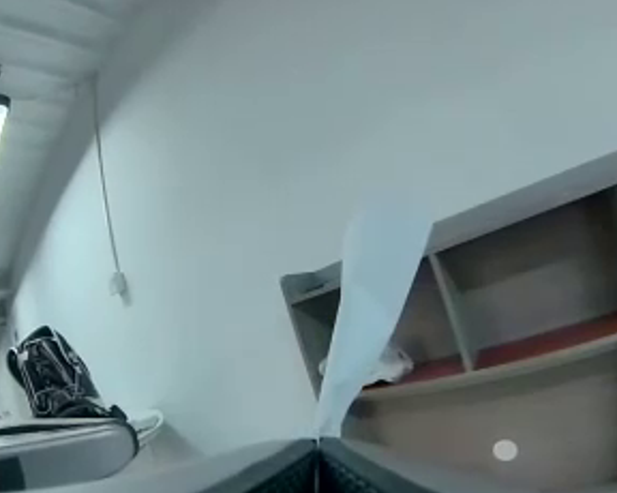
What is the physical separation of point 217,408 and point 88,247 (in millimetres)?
1214

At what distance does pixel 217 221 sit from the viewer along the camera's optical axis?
0.999 meters

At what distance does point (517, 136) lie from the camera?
0.542 metres

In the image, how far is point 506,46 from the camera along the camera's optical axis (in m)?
0.545

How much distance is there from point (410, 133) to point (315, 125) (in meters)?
0.245

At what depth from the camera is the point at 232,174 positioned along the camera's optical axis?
3.159 feet

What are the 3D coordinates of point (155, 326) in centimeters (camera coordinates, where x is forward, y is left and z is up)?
(122.3, 62.4, -31.5)

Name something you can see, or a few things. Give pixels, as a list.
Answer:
- paper [373,275]

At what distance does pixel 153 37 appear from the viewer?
4.188 ft

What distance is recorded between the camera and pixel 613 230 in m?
0.431

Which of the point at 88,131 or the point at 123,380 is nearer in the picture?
the point at 123,380

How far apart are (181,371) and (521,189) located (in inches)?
47.89

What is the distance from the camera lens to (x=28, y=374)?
92.1cm

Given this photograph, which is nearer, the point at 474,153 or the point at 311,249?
the point at 474,153

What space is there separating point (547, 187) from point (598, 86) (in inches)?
8.86

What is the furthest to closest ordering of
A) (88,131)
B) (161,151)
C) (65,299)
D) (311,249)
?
1. (65,299)
2. (88,131)
3. (161,151)
4. (311,249)

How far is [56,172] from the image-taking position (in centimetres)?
199.4

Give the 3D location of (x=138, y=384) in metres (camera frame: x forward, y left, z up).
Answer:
(1.345, 0.810, -0.631)
